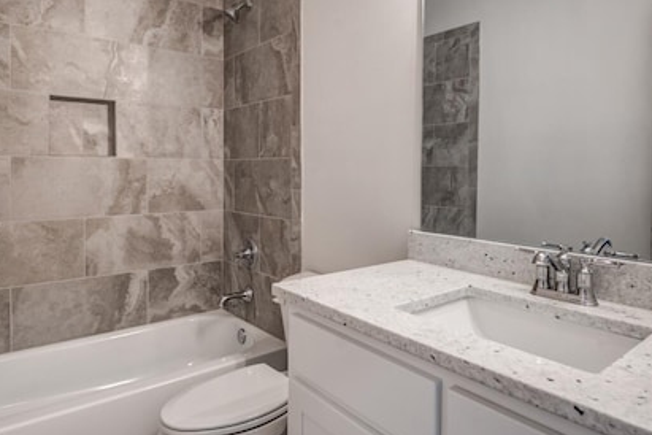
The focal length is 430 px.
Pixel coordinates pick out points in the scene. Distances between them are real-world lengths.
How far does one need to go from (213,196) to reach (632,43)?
2263mm

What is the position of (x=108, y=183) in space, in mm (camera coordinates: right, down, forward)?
(-1146, -193, 2351)

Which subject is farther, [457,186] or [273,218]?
[273,218]

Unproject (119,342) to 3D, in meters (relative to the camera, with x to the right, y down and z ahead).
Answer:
(-1.05, 0.62, 2.37)

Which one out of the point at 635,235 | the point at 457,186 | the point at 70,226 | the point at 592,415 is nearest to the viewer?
the point at 592,415

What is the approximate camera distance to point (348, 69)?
177 cm

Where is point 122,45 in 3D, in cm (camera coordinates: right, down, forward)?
(-109, -94, 231)

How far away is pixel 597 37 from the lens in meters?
1.04

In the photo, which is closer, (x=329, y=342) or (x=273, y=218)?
(x=329, y=342)

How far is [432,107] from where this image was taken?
1.44 meters

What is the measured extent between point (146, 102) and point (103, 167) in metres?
0.42

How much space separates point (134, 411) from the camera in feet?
6.02

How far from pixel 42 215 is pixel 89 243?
0.85ft

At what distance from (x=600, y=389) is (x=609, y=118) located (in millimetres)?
711

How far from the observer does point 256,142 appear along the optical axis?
239 centimetres

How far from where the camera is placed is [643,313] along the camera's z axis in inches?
37.3

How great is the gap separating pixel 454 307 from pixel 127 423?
1.41m

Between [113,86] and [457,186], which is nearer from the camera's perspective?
[457,186]

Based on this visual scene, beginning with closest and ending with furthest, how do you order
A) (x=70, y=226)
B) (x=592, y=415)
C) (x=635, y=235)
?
(x=592, y=415)
(x=635, y=235)
(x=70, y=226)

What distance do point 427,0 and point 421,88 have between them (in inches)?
11.8

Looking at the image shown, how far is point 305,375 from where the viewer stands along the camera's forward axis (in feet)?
3.76

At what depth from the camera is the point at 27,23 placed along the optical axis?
6.74ft

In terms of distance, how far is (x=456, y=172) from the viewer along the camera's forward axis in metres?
1.40
